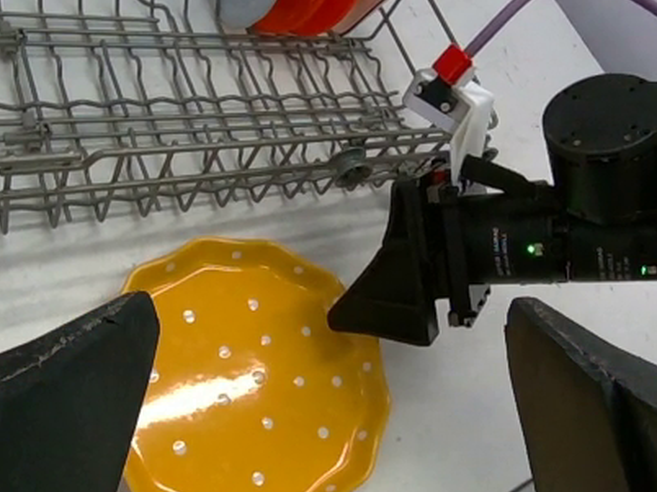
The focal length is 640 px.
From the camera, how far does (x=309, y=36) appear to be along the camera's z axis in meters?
0.602

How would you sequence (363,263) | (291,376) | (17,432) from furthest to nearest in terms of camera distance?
1. (363,263)
2. (291,376)
3. (17,432)

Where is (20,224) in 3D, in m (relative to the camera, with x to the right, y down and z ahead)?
(-0.196, -0.014, 0.413)

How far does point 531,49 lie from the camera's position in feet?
2.536

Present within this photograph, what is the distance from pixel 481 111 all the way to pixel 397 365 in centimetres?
20.8

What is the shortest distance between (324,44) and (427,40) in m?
0.140

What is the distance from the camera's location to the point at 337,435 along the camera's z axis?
428mm

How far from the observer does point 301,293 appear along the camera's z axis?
0.466m

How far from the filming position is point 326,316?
46.6 cm

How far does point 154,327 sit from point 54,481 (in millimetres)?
55

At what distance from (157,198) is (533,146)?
0.414 metres

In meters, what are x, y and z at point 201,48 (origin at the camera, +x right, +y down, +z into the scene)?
(-0.106, -0.166, 0.540)

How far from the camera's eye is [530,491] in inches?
18.95

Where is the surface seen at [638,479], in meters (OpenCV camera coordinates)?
(0.039, 0.030, 0.079)

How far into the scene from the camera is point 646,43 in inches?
32.06

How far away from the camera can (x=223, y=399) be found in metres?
0.408

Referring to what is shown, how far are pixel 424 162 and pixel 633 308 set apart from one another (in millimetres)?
277

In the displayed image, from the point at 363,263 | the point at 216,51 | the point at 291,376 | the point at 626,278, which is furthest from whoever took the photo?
the point at 216,51

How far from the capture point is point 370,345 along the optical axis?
458 mm

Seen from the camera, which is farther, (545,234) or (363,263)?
(363,263)

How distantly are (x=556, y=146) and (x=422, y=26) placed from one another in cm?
43.4

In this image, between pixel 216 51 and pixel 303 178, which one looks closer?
pixel 303 178
